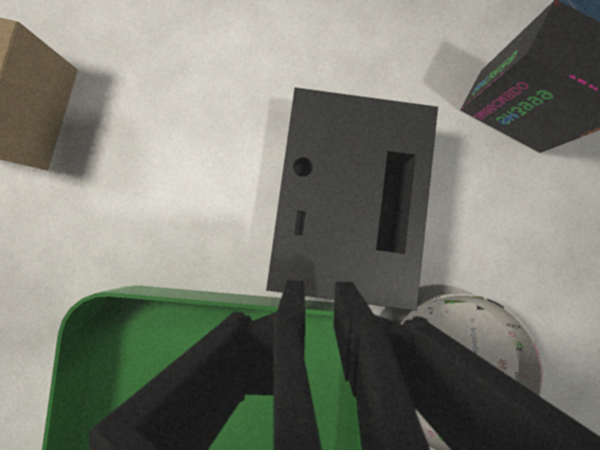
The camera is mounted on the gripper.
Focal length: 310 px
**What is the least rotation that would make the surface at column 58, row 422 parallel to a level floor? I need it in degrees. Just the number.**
90

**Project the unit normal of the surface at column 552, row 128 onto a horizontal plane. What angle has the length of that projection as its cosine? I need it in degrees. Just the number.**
0

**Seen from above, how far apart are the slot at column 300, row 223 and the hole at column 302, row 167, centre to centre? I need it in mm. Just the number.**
31

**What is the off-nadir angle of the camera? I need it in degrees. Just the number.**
4

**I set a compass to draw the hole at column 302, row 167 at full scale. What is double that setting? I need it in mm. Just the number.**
11

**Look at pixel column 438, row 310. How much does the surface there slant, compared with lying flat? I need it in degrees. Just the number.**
0

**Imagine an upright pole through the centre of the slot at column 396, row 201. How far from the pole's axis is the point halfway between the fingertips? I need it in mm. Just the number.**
68

